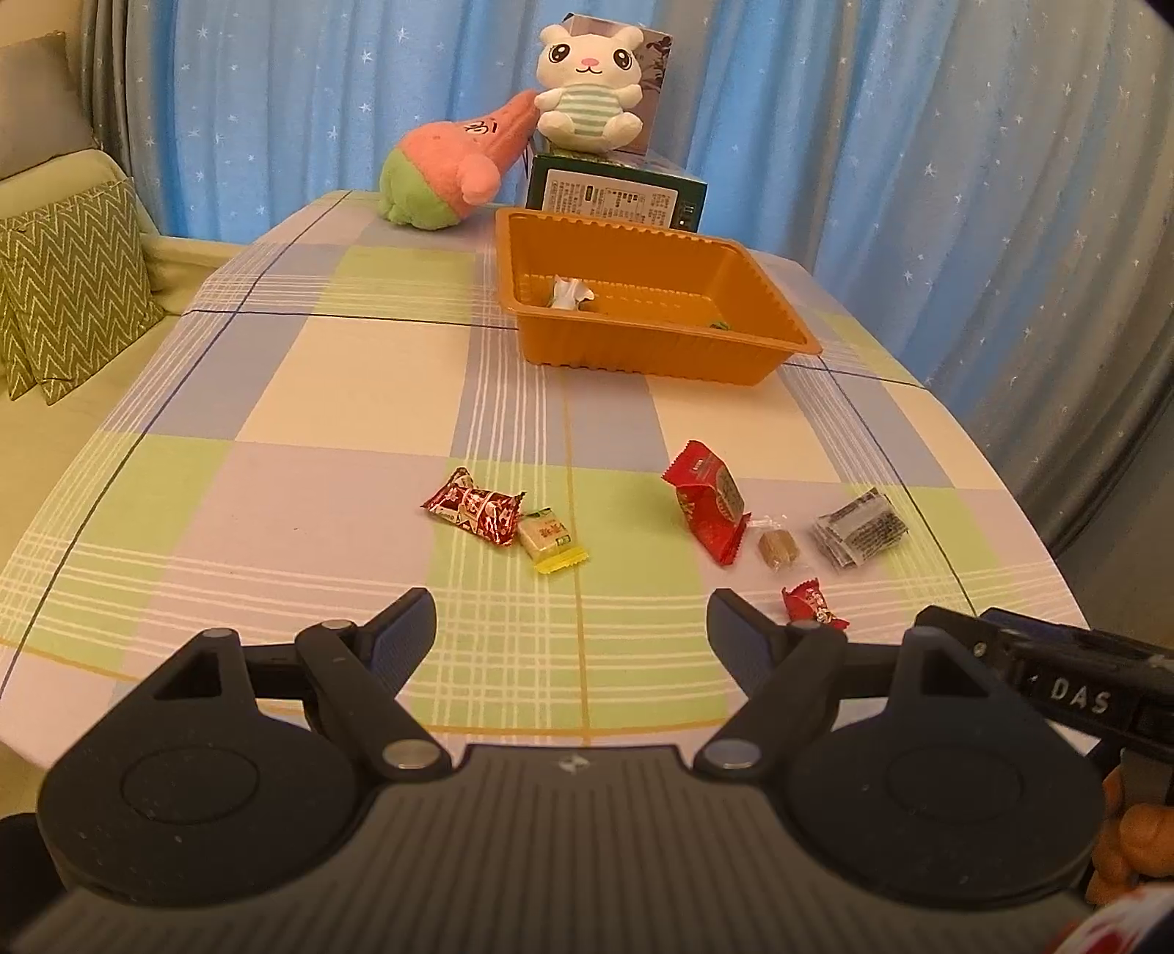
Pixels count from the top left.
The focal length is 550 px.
**Question:** To make the larger red snack packet @ [706, 494] as far from the camera as the pink-and-green plush @ [442, 170], which way would the larger red snack packet @ [706, 494] need to move, toward the camera or away from the camera?
(A) away from the camera (B) toward the camera
**Answer:** (A) away from the camera

**Question:** After a left-right flip of the image, is the larger red snack packet @ [706, 494] to the right or left of the pink-and-green plush @ [442, 170]?
(A) left (B) right
**Answer:** (A) left

**Question:** If the ratio of the length of the larger red snack packet @ [706, 494] to the length of the pink-and-green plush @ [442, 170] were reported as less than 1, would that be an error?
(A) yes (B) no
**Answer:** (B) no

**Question:** Using a camera frame where z increases straight out from the lens, is the z value of the larger red snack packet @ [706, 494] larger than that of the pink-and-green plush @ [442, 170]?
(A) yes (B) no
**Answer:** (B) no

**Question:** If a lid made to fit the pink-and-green plush @ [442, 170] were put over the larger red snack packet @ [706, 494], would it be too small?
(A) yes (B) no
**Answer:** (B) no

